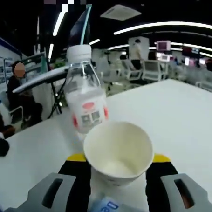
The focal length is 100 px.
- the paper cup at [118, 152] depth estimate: 0.114 m
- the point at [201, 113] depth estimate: 0.228 m
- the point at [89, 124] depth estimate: 0.127 m
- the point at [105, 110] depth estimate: 0.141 m
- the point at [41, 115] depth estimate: 1.400 m
